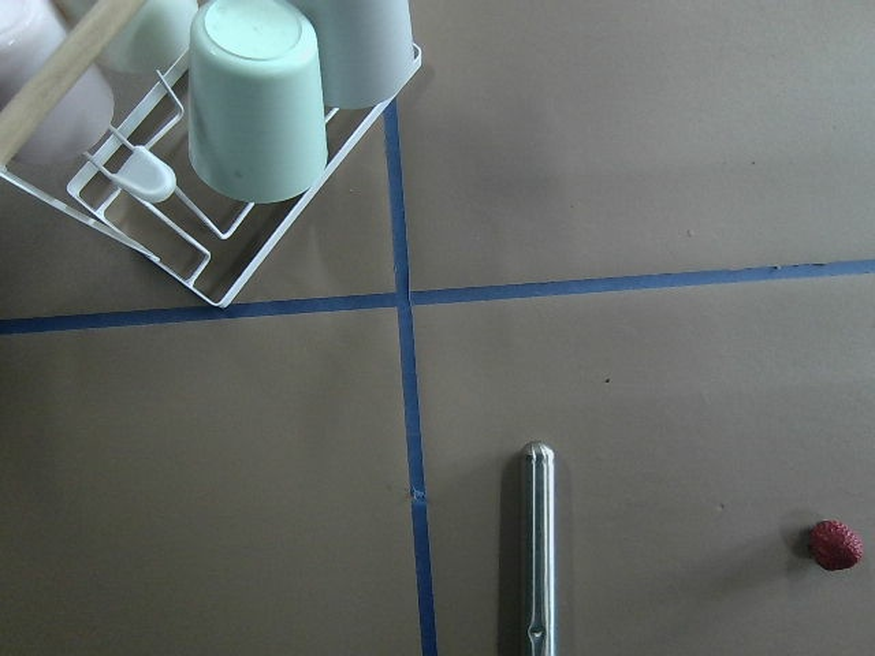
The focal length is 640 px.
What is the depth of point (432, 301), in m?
0.437
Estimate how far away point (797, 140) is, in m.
0.459
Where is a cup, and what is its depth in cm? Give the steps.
Position in the image: (256, 108)
Edge pixels: (190, 101), (323, 101)
Size in the image = 323 - 190 = 133 px
Real size ≈ 6.3 cm
Distance from the camera = focal length × real size / size in the image = 640 × 6.3 / 133 = 30.3 cm
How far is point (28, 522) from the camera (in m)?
0.411
